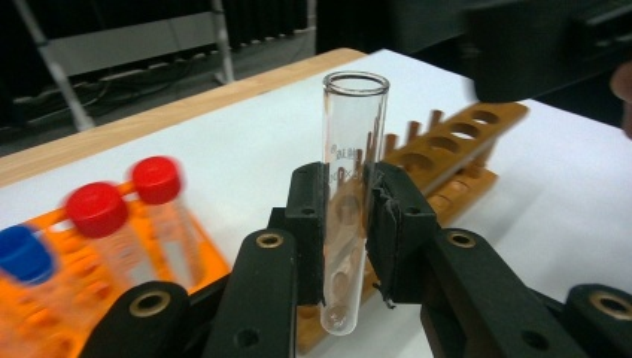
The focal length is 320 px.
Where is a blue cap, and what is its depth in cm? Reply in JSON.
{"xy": [24, 257], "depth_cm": 10.9}
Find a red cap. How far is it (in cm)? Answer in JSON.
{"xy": [96, 205], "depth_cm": 11.6}
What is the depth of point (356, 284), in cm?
10.0
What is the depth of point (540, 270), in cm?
24.5
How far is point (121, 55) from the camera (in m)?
1.450
